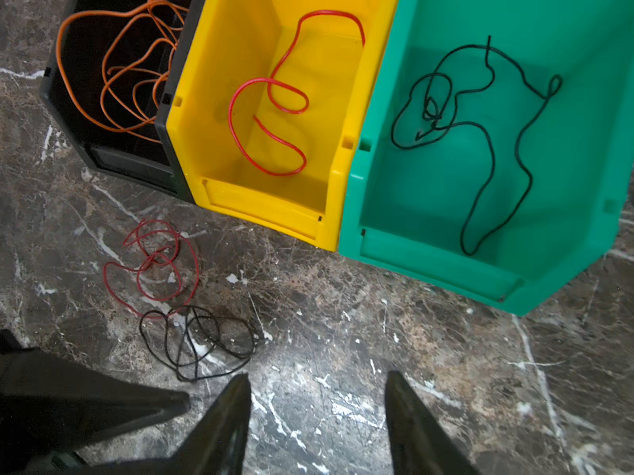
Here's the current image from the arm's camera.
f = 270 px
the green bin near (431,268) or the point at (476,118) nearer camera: the green bin near (431,268)
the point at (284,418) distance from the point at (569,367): 0.21 metres
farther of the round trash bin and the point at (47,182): not in view
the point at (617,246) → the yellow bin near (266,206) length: 0.24 metres
